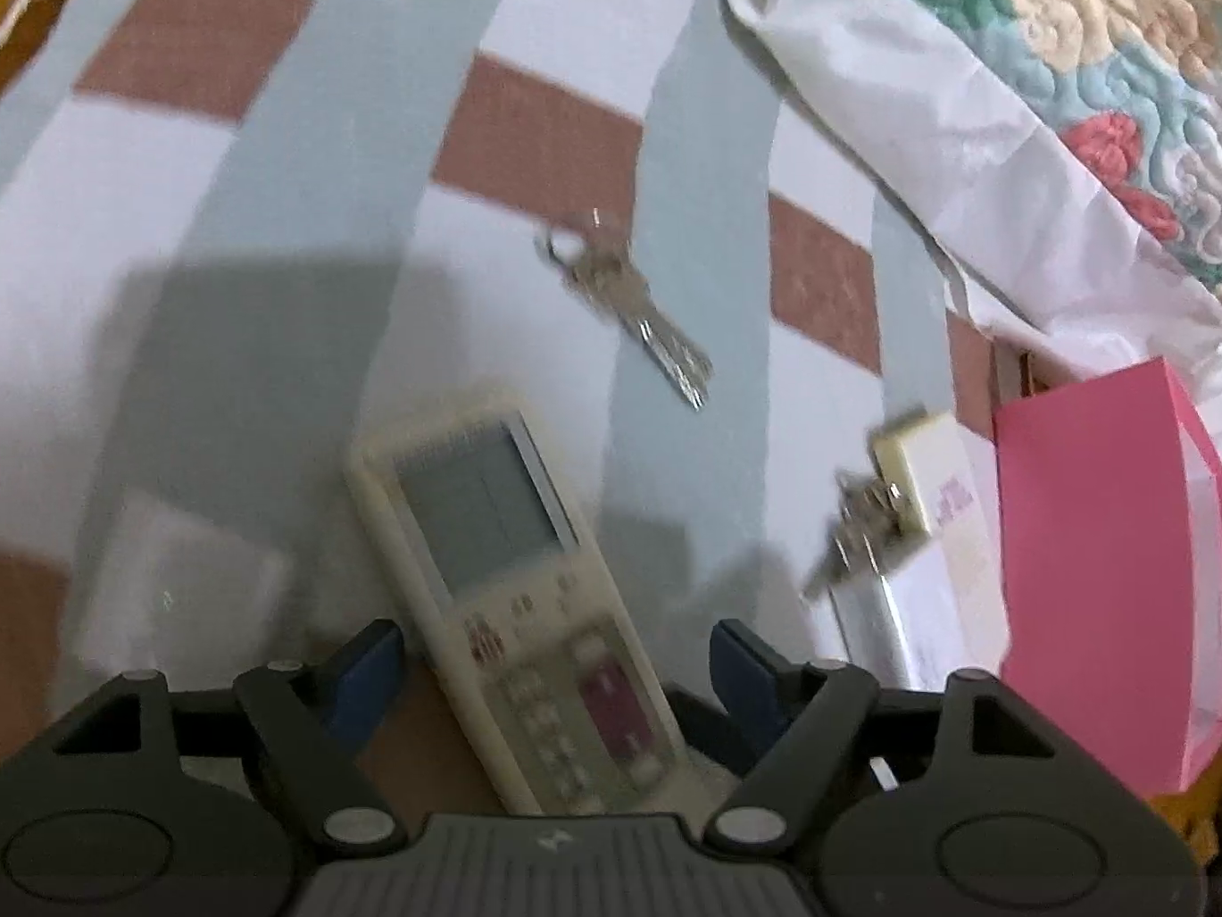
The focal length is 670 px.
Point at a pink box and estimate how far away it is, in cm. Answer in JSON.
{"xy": [1119, 532], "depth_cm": 22.5}
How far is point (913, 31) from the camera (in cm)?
20.7
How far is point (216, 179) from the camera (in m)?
0.16
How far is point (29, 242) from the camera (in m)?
0.14
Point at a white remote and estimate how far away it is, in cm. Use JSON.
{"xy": [479, 532], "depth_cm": 15.8}
